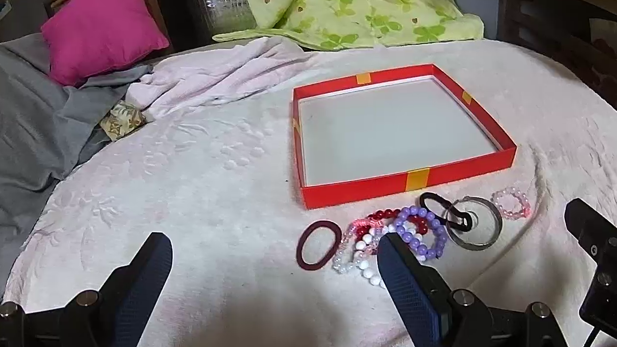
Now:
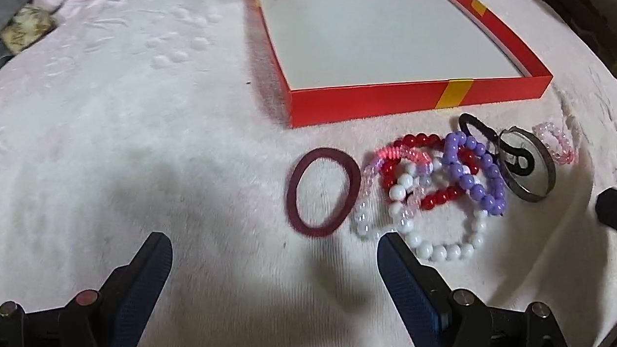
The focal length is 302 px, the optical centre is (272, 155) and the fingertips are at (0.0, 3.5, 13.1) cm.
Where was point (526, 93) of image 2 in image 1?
[493, 166]
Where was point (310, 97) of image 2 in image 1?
[315, 191]
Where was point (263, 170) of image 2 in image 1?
[287, 234]
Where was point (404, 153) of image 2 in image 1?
[369, 222]
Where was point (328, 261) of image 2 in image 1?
[317, 284]
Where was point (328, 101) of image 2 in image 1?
[326, 193]
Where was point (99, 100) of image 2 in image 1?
[188, 187]
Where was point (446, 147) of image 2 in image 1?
[400, 217]
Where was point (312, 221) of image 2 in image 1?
[310, 261]
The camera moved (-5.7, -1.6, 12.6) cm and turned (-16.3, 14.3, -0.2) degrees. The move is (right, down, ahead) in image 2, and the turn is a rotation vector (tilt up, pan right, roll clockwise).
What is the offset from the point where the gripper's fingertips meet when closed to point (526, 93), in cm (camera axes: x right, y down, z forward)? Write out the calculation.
Match in image 1: (493, 166)
Lens distortion: too large to triangulate
Depth by eye ≈ 19.9 cm
Right of the camera ≈ 23.5 cm
Down from the camera ≈ -5.7 cm
Offset = (right, down, depth) - fingertips = (23.5, -5.7, 19.9) - (0.0, 3.5, 13.1) = (23.5, -9.2, 6.8) cm
Between the fingers? no
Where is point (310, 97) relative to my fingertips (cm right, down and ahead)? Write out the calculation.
Match in image 1: (315, 191)
Lens distortion: small
Without the rotation = (315, 191) rotated by (16.3, -14.3, 0.2) degrees = (239, 104)
Disparity in x = 239 - 310 = -71 px
Pixels from centre = 239 - 272 = -33 px
Depth = (focal length * move right - pixels from centre * move ahead) / disparity = (302 * (-5.7) - (-33) * 12.6) / (-71) = (-1721.4 - (-415.8)) / (-71) = -1305.6 / (-71) = 18.4 cm
Right of the camera = (x - centre x) * depth / focal length = (310 - 272) * 18.4 / 302 = 2.3 cm
Down from the camera = (y - centre y) * depth / focal length = (97 - 155) * 18.4 / 302 = -3.5 cm
Offset = (right, down, depth) - fingertips = (2.3, -3.5, 18.4) - (0.0, 3.5, 13.1) = (2.3, -7.0, 5.3) cm
Between the fingers? no
